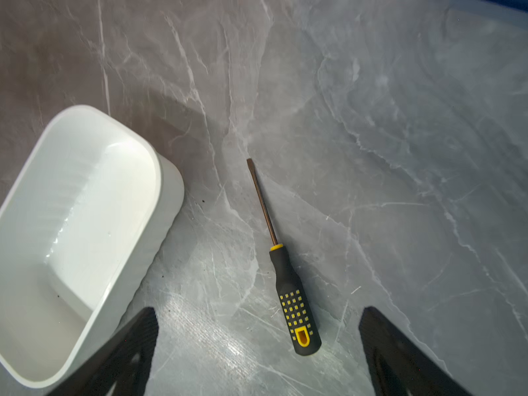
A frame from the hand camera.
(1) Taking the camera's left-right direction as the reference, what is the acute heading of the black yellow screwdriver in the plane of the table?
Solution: roughly 70 degrees
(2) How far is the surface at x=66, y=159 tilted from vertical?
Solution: roughly 9 degrees
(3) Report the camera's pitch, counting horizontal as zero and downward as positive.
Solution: roughly 77 degrees
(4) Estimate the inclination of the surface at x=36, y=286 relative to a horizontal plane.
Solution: roughly 63 degrees
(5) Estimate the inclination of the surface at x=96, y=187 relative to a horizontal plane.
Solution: roughly 3 degrees
